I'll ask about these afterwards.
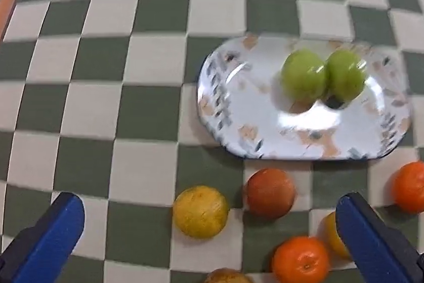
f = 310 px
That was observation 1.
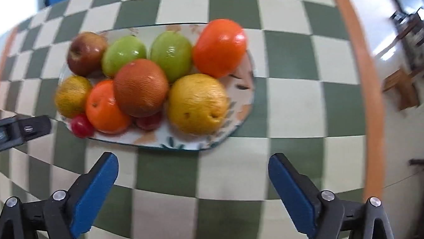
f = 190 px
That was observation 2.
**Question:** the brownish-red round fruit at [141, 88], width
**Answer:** 2.1 inches

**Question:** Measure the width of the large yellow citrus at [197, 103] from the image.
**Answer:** 2.3 inches

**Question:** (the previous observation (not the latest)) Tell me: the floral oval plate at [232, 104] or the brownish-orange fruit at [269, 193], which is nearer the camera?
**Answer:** the brownish-orange fruit

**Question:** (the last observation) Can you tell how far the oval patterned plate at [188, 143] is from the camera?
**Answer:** 7.9 inches

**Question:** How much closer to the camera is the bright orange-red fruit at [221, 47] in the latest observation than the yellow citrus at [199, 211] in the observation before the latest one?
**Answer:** 4.5 inches

